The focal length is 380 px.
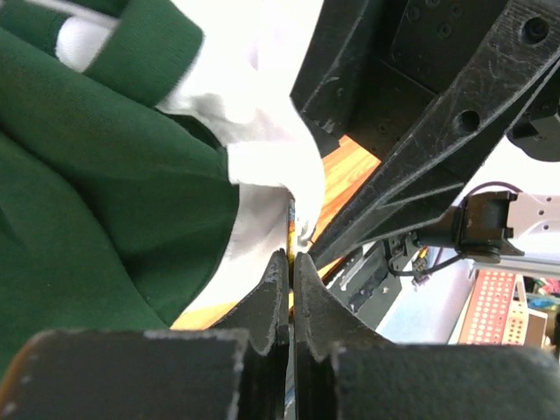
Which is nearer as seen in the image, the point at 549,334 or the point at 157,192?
the point at 157,192

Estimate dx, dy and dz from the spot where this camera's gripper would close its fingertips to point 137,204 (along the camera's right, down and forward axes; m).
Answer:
(-0.073, -0.022, 0.036)

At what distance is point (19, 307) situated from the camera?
0.600 ft

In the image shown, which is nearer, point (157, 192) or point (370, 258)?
point (157, 192)

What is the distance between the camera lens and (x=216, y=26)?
0.276 m

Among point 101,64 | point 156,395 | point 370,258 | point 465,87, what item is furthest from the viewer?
point 370,258

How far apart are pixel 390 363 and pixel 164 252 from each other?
0.177 metres

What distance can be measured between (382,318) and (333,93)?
408 millimetres

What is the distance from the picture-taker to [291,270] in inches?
4.76

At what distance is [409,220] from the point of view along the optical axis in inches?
6.94

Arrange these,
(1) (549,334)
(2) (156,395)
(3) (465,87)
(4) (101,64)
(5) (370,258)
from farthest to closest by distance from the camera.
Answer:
1. (1) (549,334)
2. (5) (370,258)
3. (4) (101,64)
4. (3) (465,87)
5. (2) (156,395)

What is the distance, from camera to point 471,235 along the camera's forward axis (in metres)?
0.480

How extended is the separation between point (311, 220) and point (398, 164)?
0.127ft

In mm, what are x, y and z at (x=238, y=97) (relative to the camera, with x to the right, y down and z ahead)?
(-16, -44, 148)

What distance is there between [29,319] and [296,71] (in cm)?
27.8

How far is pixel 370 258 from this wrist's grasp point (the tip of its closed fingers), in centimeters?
34.9

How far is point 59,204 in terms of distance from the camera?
17.8 centimetres

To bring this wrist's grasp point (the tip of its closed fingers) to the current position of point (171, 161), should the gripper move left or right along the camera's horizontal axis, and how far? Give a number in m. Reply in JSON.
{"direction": "left", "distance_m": 0.051}

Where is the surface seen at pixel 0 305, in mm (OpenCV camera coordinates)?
(-131, 45, 181)

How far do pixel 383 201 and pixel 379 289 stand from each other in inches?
14.64

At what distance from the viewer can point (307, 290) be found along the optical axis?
99 millimetres

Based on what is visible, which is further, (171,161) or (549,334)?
(549,334)

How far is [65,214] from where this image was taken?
18.0 centimetres

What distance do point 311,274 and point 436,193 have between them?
0.092 m

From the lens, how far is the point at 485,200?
48.7 centimetres

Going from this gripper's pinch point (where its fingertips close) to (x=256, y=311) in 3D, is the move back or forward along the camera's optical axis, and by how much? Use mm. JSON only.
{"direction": "back", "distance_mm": 64}

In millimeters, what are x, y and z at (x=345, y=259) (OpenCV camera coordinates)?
(77, 59, 445)
